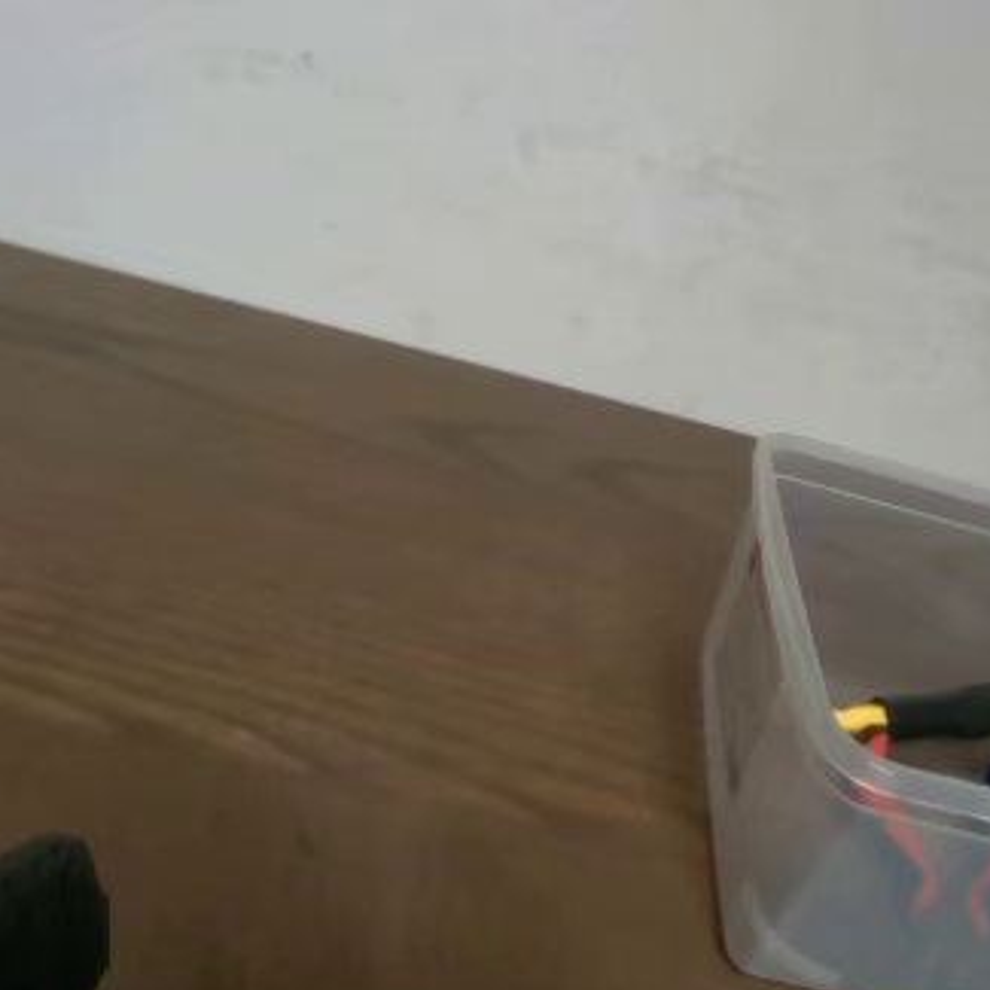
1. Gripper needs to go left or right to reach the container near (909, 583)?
right
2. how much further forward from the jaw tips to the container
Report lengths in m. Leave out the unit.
0.288
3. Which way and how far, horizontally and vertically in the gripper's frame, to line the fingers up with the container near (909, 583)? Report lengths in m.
right: 0.132 and down: 0.118
